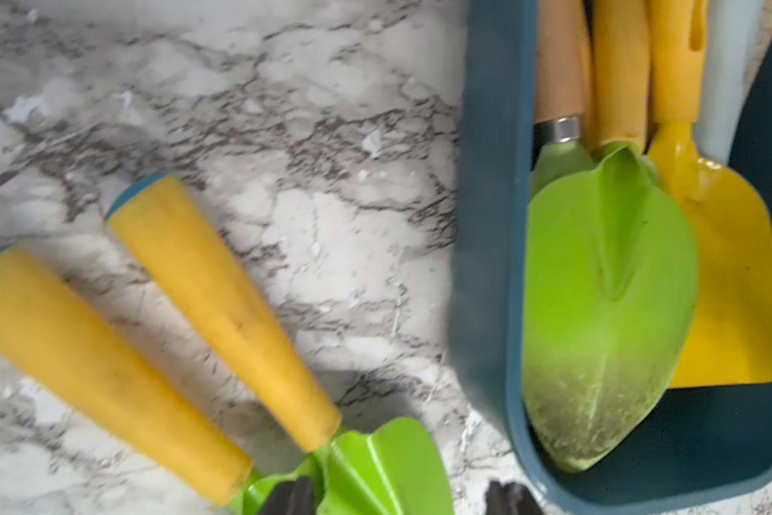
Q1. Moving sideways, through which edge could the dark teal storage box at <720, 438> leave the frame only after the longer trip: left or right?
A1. Left.

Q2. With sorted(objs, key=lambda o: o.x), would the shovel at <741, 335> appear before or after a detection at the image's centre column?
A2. After.

